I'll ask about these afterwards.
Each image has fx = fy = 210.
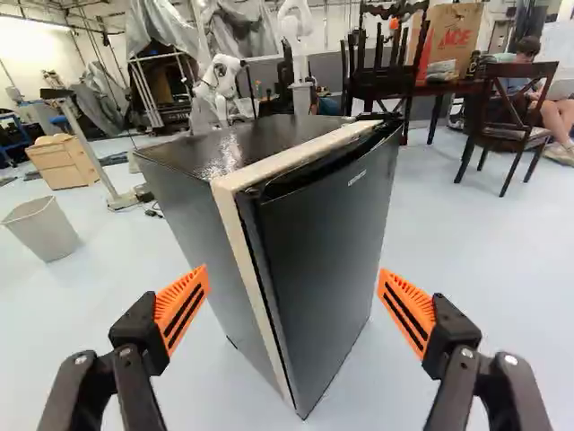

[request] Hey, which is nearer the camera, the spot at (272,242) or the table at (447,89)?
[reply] The spot at (272,242)
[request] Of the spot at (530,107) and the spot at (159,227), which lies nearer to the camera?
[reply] The spot at (159,227)
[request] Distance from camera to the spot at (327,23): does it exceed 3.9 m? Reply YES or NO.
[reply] YES
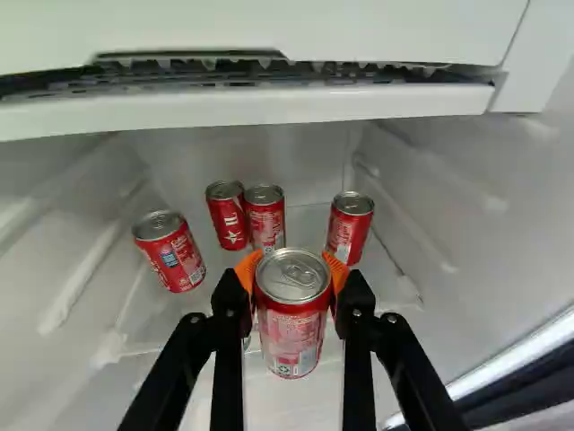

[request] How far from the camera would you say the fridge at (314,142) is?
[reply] 0.43 m
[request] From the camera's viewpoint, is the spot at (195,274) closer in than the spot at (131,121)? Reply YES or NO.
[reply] NO
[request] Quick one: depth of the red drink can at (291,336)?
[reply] 0.16 m
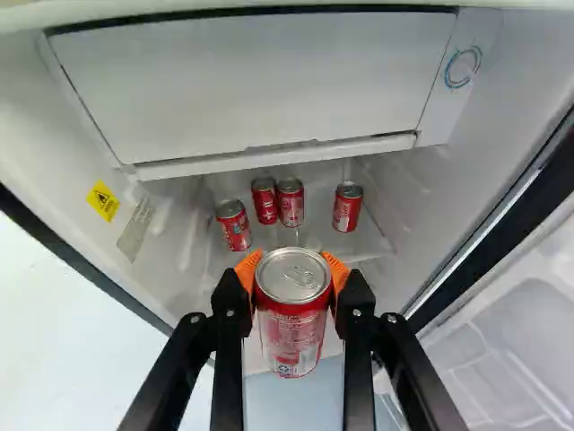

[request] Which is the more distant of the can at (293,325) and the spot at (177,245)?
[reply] The spot at (177,245)
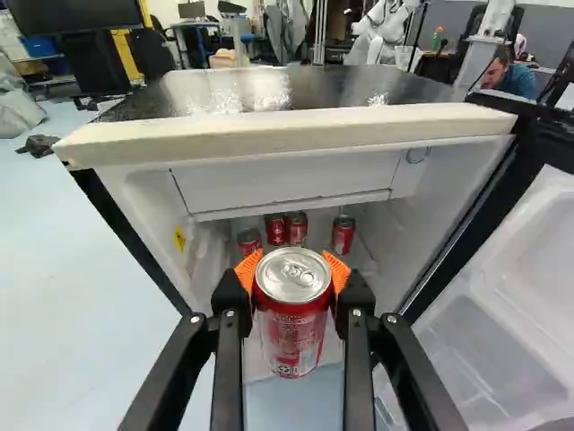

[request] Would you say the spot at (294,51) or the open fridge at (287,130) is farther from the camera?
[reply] The spot at (294,51)
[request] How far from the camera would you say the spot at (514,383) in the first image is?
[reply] 0.09 m
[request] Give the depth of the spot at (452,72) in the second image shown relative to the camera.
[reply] 0.13 m
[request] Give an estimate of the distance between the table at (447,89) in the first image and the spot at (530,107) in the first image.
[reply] 1.09 m
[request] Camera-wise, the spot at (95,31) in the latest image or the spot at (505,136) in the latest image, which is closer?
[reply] The spot at (505,136) in the latest image
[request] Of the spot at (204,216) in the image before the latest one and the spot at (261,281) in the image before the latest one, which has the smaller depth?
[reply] The spot at (261,281) in the image before the latest one
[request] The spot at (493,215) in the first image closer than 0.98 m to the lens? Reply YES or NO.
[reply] NO
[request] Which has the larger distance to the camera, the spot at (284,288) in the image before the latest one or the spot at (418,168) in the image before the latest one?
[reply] The spot at (418,168) in the image before the latest one
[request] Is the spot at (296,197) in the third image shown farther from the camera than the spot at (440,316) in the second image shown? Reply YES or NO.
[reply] YES
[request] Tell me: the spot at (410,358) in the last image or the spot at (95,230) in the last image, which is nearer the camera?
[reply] The spot at (410,358) in the last image
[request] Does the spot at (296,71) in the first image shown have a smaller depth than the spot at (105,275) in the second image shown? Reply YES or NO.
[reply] NO
